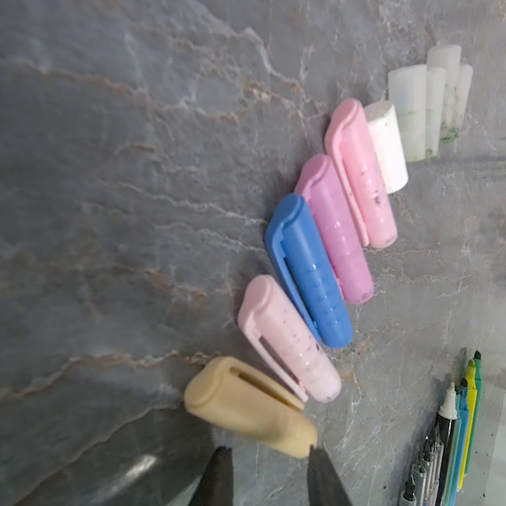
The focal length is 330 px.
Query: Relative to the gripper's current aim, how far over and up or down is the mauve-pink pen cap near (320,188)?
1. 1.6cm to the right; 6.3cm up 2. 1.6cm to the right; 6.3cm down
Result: 1. 1.6cm to the right; 6.3cm up
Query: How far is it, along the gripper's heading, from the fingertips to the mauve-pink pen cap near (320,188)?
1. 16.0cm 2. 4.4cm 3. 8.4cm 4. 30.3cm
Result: 2. 4.4cm
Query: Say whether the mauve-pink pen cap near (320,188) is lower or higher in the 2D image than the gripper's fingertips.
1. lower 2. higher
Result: 2. higher
